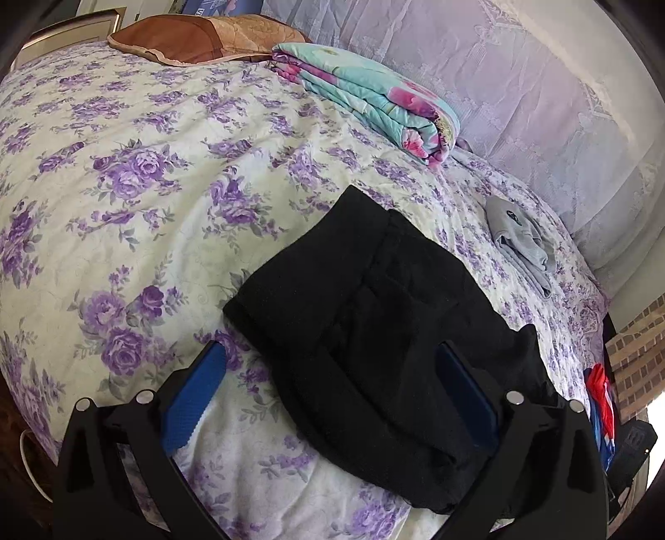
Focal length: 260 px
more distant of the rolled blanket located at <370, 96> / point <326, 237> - The rolled blanket located at <370, 96>
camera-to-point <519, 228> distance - 456 mm
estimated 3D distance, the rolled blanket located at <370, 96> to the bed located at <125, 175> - 455 mm
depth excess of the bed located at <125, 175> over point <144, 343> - 32 mm
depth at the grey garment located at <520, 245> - 422 mm
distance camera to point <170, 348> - 87 mm
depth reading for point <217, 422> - 81 mm
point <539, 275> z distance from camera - 432 mm
